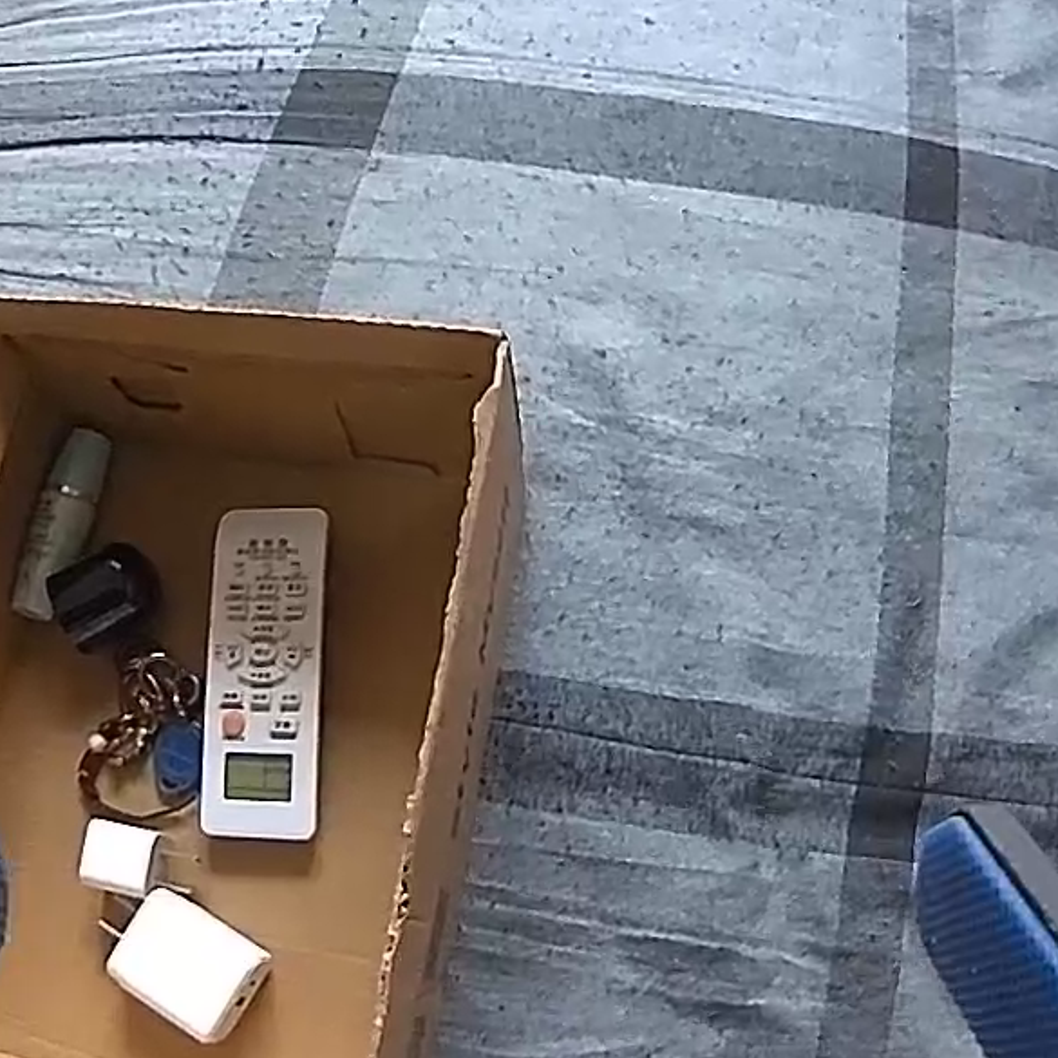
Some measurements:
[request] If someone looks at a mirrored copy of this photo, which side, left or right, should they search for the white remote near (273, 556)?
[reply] right
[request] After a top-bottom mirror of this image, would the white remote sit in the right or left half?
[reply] left
